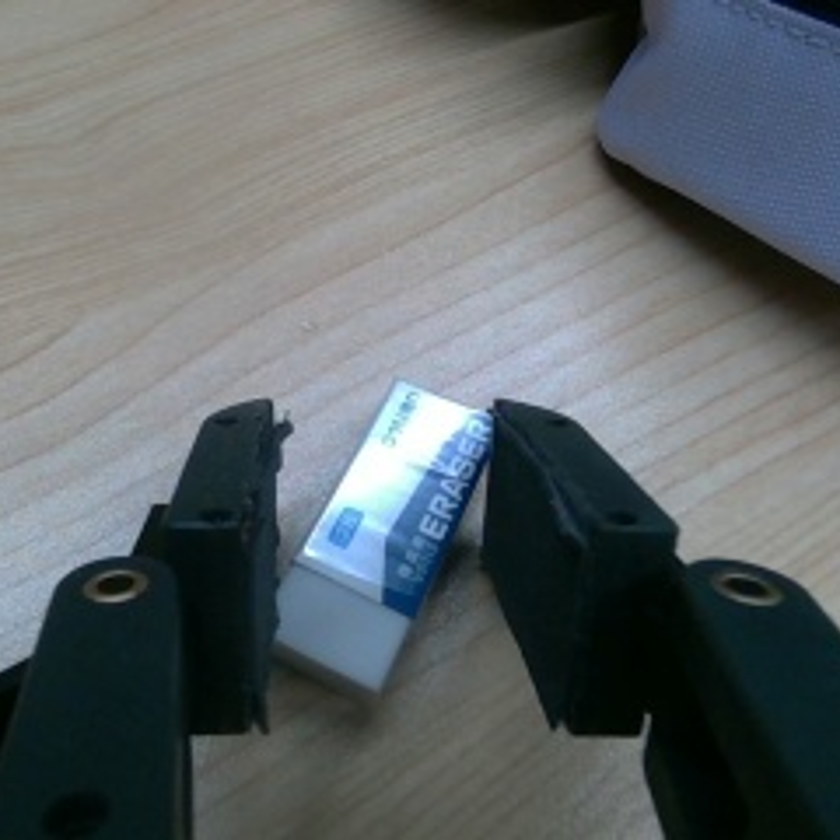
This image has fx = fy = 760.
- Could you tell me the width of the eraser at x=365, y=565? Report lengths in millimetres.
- 15 millimetres
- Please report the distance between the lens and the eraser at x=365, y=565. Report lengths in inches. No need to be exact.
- 4 inches
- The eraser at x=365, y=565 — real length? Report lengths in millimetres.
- 38 millimetres
